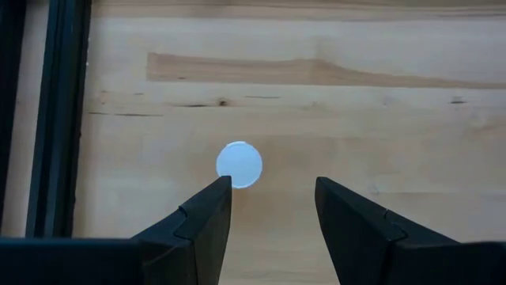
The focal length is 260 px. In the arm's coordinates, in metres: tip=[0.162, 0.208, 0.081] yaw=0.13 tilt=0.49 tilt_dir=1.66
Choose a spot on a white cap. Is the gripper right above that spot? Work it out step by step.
White cap: at (239, 158)
Going straight down, the gripper lands at: (264, 184)
Offset right in the picture ~ -0.018 m
Offset up in the picture ~ 0.016 m
Picture right, in the arm's axes = (cos(yaw), sin(yaw)) = (cos(0.13), sin(0.13)) = (0.992, 0.130)
Picture up, in the arm's axes = (-sin(yaw), cos(yaw)) = (-0.130, 0.992)
Move = offset right * picture right + offset up * picture up = -0.018 * (0.992, 0.130) + 0.016 * (-0.130, 0.992) = (-0.020, 0.014) m
Target = tip + move = (0.162, 0.208) + (-0.020, 0.014) = (0.142, 0.222) m
Distance to move = sqrt((-0.020)**2 + 0.014**2) = 0.024 m
Lined up (within 0.02 m)? 0.024 >= 0.02, so no
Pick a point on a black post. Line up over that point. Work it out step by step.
Black post: at (50, 217)
Going straight down, the gripper lands at: (264, 184)
Offset right in the picture ~ -0.163 m
Offset up in the picture ~ -0.024 m
Picture right, in the arm's axes = (cos(yaw), sin(yaw)) = (cos(0.13), sin(0.13)) = (0.992, 0.130)
Picture up, in the arm's axes = (-sin(yaw), cos(yaw)) = (-0.130, 0.992)
Move = offset right * picture right + offset up * picture up = -0.163 * (0.992, 0.130) + (-0.024) * (-0.130, 0.992) = (-0.159, -0.045) m
Target = tip + move = (0.162, 0.208) + (-0.159, -0.045) = (0.003, 0.163) m
Distance to move = sqrt((-0.159)**2 + (-0.045)**2) = 0.165 m
Already lined up (within 0.02 m)? 0.165 >= 0.02, so no
